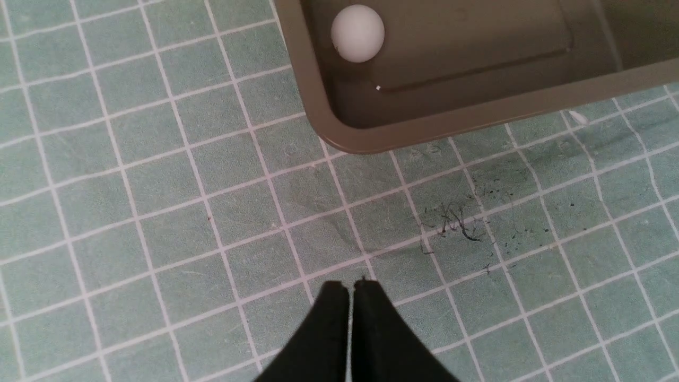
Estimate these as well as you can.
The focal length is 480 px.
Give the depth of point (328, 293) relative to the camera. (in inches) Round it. It's 4 in away.
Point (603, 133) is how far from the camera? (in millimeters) Approximately 388 mm.
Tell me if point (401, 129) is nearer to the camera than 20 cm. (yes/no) No.
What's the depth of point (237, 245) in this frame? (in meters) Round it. It's about 0.34 m away.
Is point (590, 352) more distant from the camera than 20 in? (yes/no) No.
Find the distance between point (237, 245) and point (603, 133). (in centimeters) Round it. It comes to 30 cm.
